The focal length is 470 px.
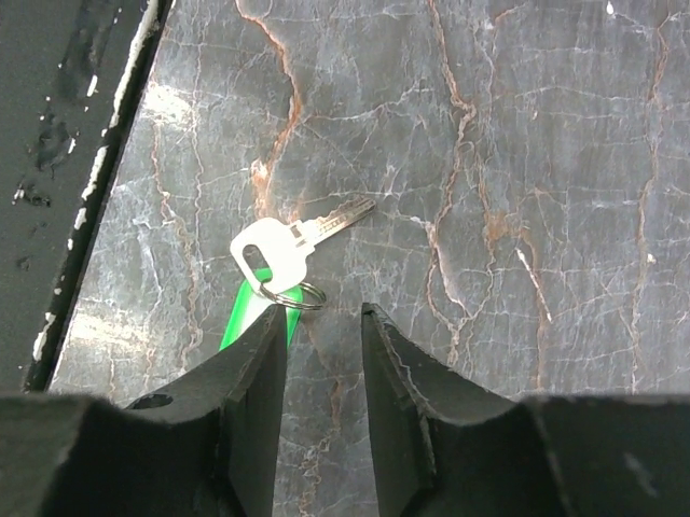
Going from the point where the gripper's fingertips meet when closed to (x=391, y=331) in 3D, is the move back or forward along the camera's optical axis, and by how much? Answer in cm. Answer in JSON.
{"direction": "back", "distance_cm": 3.1}

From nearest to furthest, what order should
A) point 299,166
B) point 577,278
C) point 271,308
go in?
1. point 271,308
2. point 299,166
3. point 577,278

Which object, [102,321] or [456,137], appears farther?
[456,137]

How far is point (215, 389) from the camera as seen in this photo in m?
0.081

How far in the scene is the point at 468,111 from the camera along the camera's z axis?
0.179m

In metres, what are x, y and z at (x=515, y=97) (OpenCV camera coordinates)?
(0.067, -0.063, 0.184)

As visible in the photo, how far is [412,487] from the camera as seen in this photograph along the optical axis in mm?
63

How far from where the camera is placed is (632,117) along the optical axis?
200 millimetres

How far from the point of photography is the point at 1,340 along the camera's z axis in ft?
0.449

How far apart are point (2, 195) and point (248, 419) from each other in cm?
11.5

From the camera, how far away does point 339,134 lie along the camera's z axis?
0.542 feet

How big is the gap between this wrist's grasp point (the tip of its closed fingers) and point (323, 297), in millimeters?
16

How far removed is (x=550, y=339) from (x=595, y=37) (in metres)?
0.126

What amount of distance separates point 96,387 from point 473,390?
0.121 meters

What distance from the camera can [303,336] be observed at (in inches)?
6.41

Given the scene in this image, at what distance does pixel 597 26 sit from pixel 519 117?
5.5cm

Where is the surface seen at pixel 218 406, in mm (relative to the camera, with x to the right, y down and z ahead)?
(-19, 23, 70)

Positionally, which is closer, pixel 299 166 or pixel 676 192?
pixel 299 166

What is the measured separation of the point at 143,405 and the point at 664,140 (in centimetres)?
22.8

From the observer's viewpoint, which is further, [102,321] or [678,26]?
[678,26]

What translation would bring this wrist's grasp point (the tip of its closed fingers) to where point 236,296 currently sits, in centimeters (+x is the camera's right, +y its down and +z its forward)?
(-3.0, -0.4, 0.7)

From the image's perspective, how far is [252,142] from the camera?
6.18 inches

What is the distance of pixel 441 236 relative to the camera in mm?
177

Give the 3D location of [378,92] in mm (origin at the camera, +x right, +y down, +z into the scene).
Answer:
(12, -60, 169)

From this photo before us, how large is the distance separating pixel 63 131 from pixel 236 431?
4.75 inches

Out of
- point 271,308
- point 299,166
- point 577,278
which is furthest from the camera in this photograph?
point 577,278

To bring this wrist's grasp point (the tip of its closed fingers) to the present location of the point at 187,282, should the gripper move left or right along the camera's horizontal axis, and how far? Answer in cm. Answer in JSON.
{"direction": "left", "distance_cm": 4.5}
